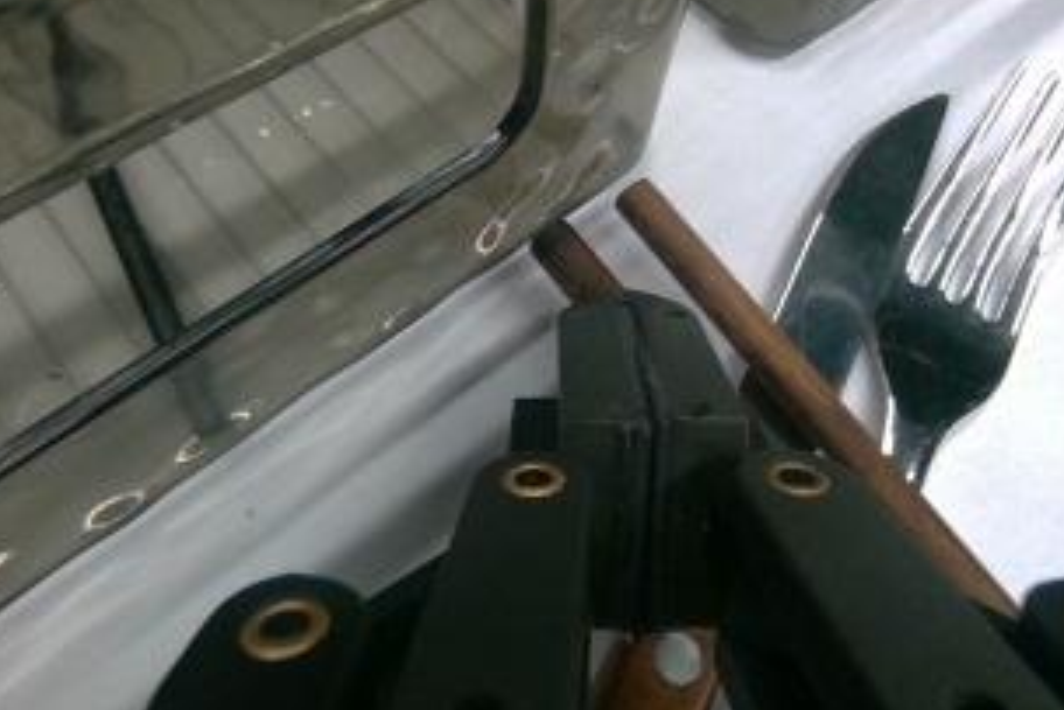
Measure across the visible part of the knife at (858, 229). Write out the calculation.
Physical span: about 1.5 cm
Edges: (819, 215), (897, 244)
Span in the image = sqrt((897 - 819)^2 + (244 - 215)^2) = 83 px
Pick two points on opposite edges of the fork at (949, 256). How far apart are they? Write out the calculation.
Physical span: about 2.5 cm
Edges: (905, 236), (1031, 295)
Span in the image = sqrt((1031 - 905)^2 + (295 - 236)^2) = 139 px
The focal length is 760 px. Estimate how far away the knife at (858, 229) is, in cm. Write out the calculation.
Depth = focal length * physical span / span in the image = 760 * 1.5 / 83 = 13.7 cm
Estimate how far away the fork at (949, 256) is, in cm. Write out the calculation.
Depth = focal length * physical span / span in the image = 760 * 2.5 / 139 = 13.7 cm
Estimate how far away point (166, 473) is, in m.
0.103
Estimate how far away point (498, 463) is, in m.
0.073
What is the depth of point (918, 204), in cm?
13.9
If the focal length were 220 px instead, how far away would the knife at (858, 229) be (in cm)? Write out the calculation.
Depth = focal length * physical span / span in the image = 220 * 1.5 / 83 = 4.0 cm
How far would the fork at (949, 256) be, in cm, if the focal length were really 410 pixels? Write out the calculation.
Depth = focal length * physical span / span in the image = 410 * 2.5 / 139 = 7.4 cm
